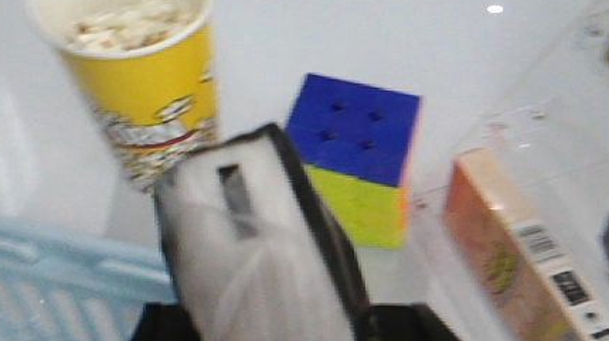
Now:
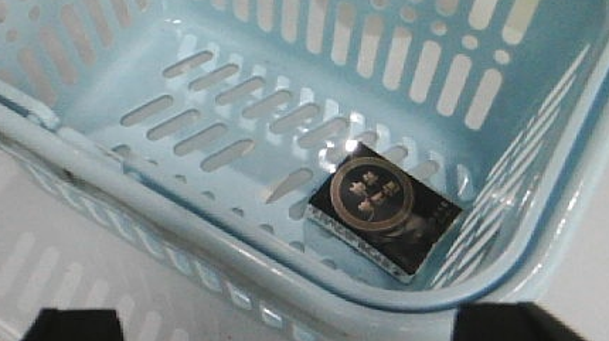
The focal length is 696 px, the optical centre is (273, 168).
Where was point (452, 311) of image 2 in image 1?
out of view
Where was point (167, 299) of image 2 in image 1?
out of view
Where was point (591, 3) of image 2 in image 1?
out of view
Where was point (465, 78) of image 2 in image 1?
out of view
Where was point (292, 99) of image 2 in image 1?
out of view
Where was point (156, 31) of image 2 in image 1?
out of view
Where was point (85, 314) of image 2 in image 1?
on the gripper
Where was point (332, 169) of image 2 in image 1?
out of view
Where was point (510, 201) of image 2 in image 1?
out of view
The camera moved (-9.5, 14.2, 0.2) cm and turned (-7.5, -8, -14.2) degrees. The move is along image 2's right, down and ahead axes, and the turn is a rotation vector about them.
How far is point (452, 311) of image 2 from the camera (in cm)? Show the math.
In image 1: out of view, so can't triangulate
Estimated depth ≈ 21.1 cm
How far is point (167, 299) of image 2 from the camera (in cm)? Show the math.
In image 1: out of view, so can't triangulate
Estimated depth ≈ 41.0 cm
